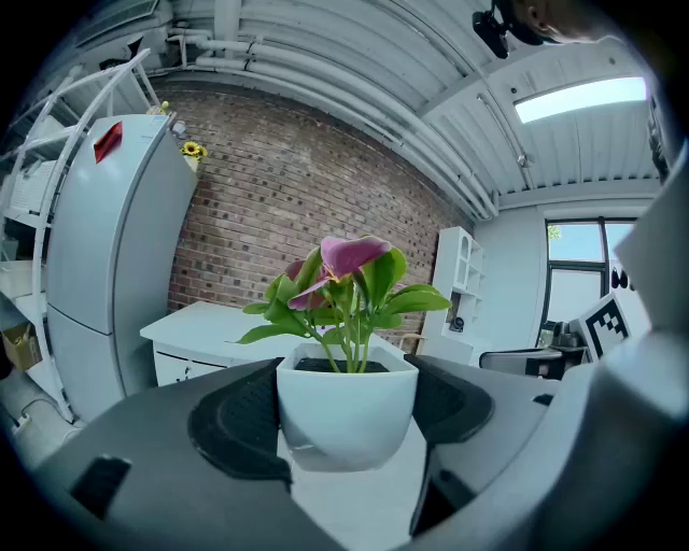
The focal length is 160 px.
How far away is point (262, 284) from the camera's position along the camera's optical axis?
1025 mm

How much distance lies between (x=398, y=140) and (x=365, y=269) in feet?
6.151

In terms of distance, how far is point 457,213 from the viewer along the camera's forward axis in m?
1.992

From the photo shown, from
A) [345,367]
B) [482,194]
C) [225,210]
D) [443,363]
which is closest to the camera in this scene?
[443,363]

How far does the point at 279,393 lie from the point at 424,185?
2.196 metres

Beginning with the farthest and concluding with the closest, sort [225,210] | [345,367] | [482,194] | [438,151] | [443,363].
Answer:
[482,194] > [438,151] > [225,210] > [345,367] > [443,363]

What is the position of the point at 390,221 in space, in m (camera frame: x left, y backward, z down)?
(-0.418, -1.458, -0.522)

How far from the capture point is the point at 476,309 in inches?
73.77

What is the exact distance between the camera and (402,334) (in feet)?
5.230

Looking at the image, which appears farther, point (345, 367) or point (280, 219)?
point (280, 219)

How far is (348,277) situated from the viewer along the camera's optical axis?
0.275 feet

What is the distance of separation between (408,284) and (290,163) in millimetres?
1522

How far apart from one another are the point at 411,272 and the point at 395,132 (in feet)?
4.698

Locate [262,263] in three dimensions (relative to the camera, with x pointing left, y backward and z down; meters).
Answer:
(0.562, -1.019, -0.089)

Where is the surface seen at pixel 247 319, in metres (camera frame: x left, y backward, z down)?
(0.558, -0.822, 0.242)

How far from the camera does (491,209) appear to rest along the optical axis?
1.737 metres

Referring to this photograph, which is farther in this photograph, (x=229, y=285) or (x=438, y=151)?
(x=438, y=151)

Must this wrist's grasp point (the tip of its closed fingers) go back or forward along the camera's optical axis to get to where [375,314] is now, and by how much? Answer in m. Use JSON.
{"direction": "back", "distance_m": 0.021}

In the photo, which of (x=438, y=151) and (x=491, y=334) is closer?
(x=438, y=151)

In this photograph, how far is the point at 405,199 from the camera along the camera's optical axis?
5.048ft

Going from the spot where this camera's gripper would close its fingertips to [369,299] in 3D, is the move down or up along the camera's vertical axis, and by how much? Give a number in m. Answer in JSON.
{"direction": "up", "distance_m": 0.041}

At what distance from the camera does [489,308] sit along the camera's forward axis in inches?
68.32

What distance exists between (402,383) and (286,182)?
131.3 cm

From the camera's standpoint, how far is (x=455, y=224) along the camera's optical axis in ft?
6.470

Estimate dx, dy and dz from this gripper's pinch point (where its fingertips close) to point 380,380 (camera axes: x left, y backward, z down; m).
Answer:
(-0.007, 0.045, -0.007)

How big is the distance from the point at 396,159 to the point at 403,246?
966 millimetres

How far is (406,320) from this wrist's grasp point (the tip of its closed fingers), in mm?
1673
